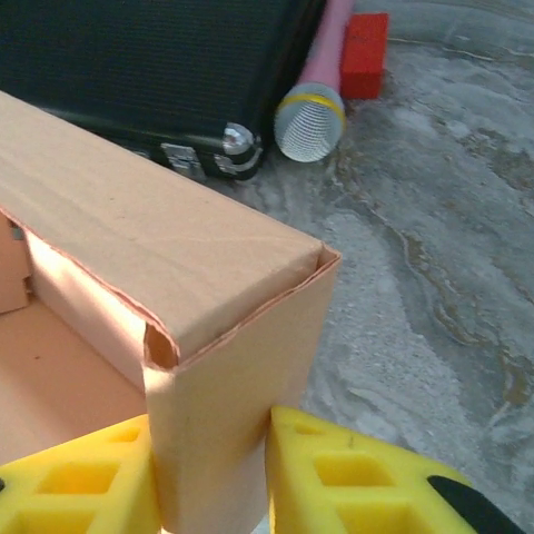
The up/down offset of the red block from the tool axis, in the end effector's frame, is 94 mm up.
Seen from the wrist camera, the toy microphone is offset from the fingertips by 69 mm to the right.
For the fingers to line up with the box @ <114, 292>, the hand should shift 16 mm to the left.
